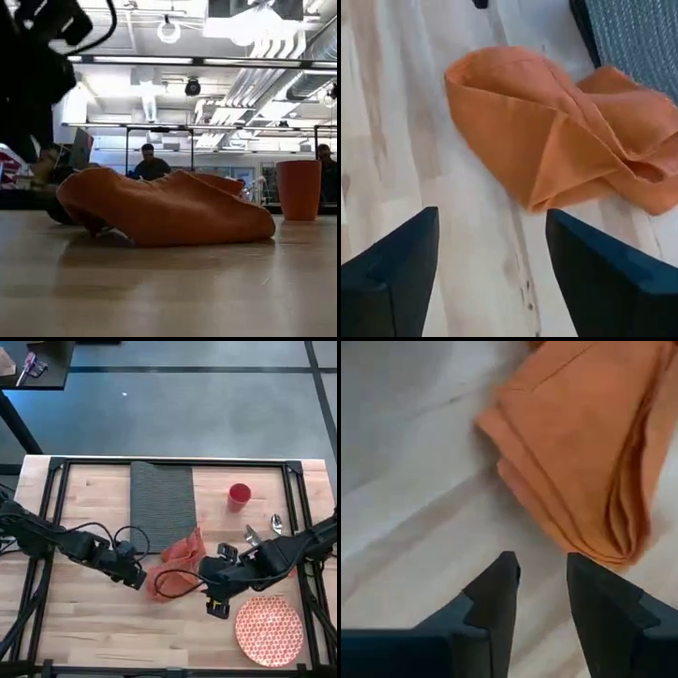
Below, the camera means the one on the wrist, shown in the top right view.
the napkin at (578, 140) ahead of fingertips along the gripper's pointing direction - 150mm
sideways move to the napkin at (578, 140) - 83mm to the right
